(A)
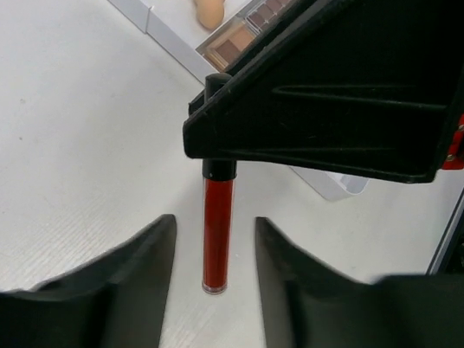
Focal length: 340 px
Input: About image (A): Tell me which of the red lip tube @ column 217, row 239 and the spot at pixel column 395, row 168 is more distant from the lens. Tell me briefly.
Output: The red lip tube @ column 217, row 239 is more distant.
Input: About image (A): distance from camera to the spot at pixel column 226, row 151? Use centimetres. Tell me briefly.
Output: The depth is 11.1cm.
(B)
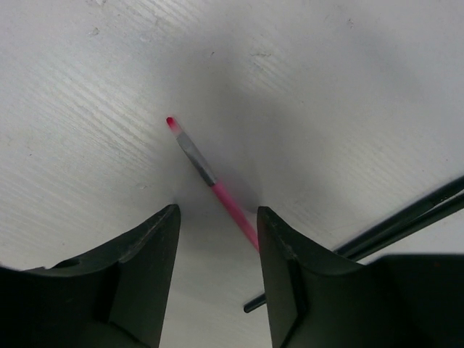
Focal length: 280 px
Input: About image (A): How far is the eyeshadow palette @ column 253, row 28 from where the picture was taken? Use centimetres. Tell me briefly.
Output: It's about 43.2cm away.
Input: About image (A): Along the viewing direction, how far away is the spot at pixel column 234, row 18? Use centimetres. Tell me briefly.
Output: I'd estimate 40.6cm.
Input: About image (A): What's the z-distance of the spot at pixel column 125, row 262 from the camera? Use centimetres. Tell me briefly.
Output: Maybe 9.4cm.
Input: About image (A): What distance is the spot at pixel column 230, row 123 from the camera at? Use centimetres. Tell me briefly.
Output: 10.7cm or so.
